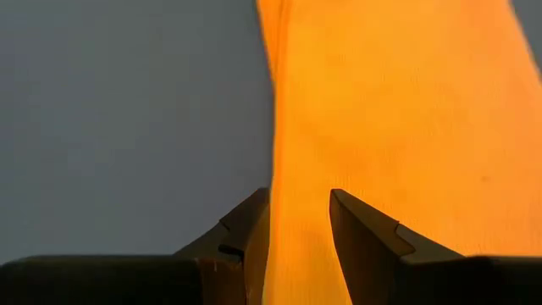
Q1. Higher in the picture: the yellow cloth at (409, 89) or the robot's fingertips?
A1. the yellow cloth at (409, 89)

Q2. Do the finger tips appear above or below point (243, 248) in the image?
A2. above

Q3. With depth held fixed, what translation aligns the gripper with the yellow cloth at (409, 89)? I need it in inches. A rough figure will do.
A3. 3 inches to the right, 1 inch up

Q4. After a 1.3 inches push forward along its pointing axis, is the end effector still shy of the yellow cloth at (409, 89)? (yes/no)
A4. yes

